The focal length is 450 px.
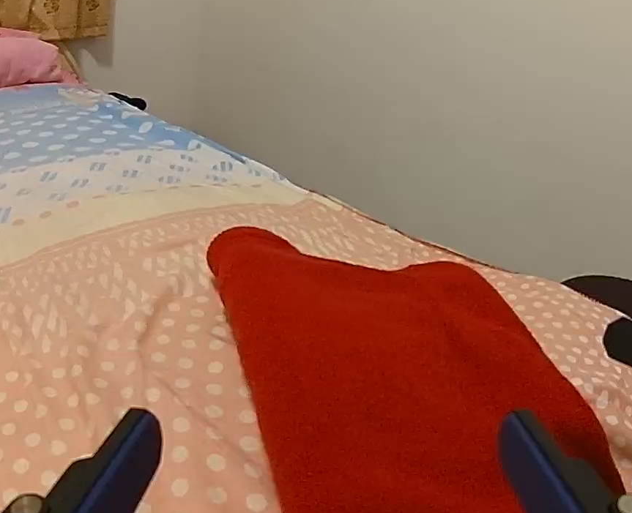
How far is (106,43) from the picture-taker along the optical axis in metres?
1.657

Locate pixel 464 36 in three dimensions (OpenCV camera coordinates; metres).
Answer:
(0.413, -0.630, 1.117)

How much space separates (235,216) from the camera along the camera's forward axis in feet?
1.701

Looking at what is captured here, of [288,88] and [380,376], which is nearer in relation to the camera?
[380,376]

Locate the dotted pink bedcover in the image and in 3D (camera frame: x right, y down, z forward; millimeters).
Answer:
(9, 391), at (-198, 82, 232)

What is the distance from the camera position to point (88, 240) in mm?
412

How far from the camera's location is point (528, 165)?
1107mm

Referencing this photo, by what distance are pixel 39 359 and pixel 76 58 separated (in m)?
1.821

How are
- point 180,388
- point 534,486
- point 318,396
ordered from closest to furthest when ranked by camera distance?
point 534,486 → point 318,396 → point 180,388

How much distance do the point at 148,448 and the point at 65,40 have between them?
196.3 centimetres

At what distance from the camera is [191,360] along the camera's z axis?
293mm

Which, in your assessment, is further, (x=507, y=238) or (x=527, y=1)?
(x=507, y=238)

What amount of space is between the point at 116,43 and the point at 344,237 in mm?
1732

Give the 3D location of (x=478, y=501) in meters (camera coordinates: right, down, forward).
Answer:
(0.074, 0.110, 0.172)

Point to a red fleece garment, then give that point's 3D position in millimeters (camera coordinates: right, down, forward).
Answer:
(390, 420), at (36, 79, 206)

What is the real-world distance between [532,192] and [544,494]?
1.194 m

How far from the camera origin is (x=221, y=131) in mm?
1999

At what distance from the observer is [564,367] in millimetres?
334

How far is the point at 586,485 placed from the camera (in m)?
0.071
